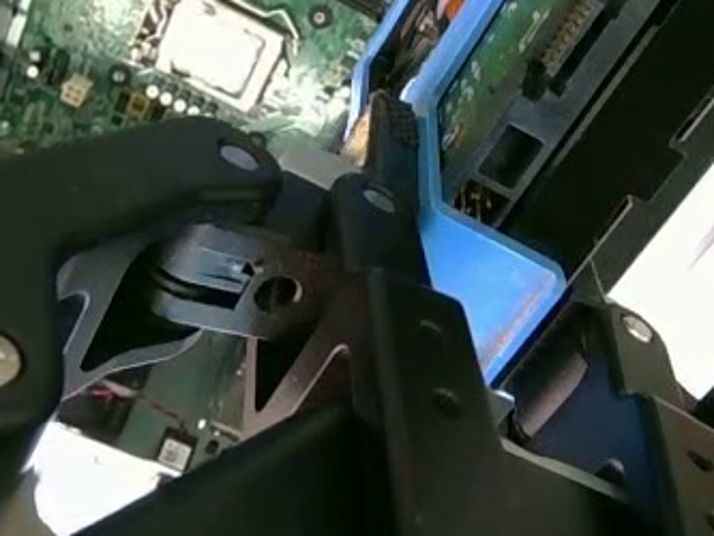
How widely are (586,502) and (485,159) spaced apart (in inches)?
2.51

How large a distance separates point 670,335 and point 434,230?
435 mm

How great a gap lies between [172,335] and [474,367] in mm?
39

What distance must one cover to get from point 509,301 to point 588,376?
0.058 ft

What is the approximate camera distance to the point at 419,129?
0.149 meters

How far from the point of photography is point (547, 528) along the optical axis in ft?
0.269

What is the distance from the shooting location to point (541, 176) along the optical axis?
0.443 ft

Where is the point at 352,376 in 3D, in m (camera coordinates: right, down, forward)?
(0.000, 0.011, 0.088)

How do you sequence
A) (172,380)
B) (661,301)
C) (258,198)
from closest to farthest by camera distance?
1. (258,198)
2. (172,380)
3. (661,301)

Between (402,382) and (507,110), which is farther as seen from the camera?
(507,110)

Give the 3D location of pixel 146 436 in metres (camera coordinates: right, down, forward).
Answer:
(-0.087, 0.070, 0.358)

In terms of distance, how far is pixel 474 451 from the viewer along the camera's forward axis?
0.252 ft

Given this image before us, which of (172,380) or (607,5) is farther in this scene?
(172,380)

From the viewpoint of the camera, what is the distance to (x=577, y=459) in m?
0.110

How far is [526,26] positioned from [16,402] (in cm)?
9.7

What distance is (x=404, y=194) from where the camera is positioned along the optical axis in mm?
122

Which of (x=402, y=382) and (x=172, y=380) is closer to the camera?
(x=402, y=382)

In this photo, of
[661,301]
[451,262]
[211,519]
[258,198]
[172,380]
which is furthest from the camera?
[661,301]

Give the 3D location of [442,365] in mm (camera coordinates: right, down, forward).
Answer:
(9, 10, 85)

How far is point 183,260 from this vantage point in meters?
0.103

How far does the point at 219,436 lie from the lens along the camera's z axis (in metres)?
0.392

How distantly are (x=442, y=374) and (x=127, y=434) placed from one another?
294 mm

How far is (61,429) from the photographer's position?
1.121 ft
